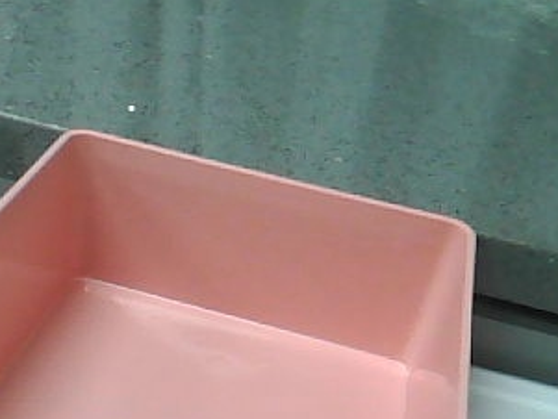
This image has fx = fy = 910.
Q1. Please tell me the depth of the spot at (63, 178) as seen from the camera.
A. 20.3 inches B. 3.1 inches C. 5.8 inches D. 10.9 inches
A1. A.

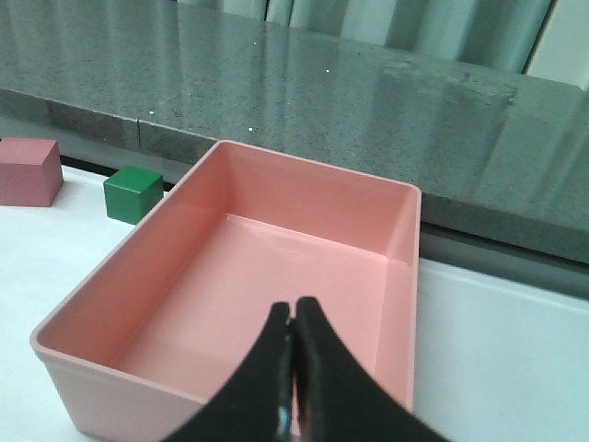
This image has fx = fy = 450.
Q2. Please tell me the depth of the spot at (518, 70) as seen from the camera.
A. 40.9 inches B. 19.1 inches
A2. A.

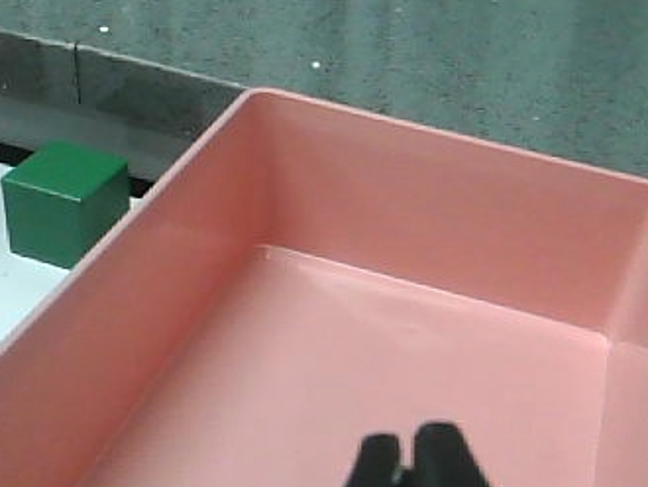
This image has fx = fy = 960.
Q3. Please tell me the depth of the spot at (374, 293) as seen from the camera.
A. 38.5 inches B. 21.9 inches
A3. B.

